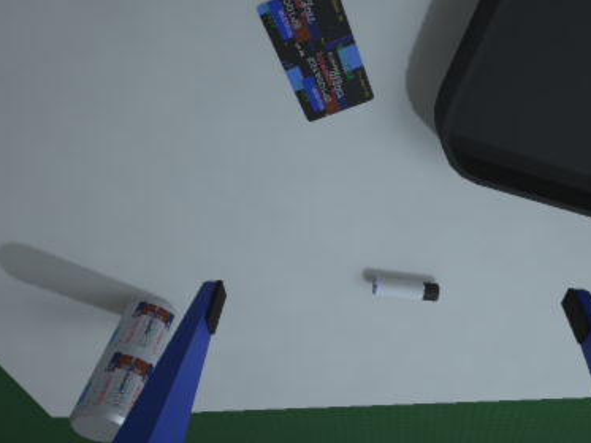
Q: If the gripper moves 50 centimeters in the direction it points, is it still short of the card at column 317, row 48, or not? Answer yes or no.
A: no
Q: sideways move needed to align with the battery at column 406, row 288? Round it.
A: 4 centimeters to the right
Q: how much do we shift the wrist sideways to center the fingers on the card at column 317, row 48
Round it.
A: 4 centimeters to the left
